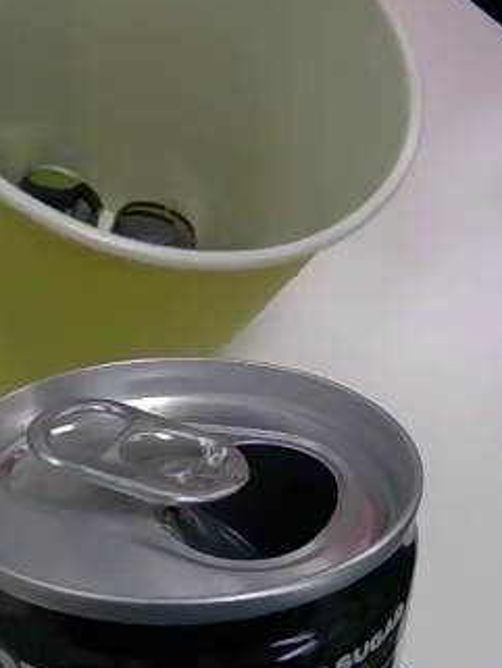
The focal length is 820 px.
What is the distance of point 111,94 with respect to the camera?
0.47 meters

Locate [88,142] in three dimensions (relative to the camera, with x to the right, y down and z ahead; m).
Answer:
(-0.097, -0.113, 0.495)

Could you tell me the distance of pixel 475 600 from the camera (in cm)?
50.1

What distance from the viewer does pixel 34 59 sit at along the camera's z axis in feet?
1.40

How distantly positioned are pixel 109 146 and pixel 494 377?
30.5 centimetres

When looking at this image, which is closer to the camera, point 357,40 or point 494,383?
point 357,40

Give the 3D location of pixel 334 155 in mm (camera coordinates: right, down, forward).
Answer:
(38, -83, 395)

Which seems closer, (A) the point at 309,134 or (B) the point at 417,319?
(A) the point at 309,134

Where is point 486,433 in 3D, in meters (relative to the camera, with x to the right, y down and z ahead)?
(0.158, 0.068, 0.560)

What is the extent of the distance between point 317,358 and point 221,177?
134 mm

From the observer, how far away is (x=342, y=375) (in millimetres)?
541

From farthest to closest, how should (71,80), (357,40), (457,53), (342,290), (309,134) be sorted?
(457,53) → (342,290) → (71,80) → (309,134) → (357,40)

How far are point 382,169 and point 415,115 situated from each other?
0.97 inches

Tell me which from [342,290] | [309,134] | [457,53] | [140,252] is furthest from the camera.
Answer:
[457,53]

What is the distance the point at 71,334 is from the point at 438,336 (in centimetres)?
32.4

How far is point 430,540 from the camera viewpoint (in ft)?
1.67

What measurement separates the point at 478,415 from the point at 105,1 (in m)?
0.35

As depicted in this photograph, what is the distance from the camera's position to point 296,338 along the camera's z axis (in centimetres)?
54.4

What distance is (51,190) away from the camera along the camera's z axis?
48.0cm

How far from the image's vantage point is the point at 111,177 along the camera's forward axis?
51.7 centimetres

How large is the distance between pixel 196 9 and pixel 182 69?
0.04 m

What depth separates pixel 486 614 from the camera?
0.50 m
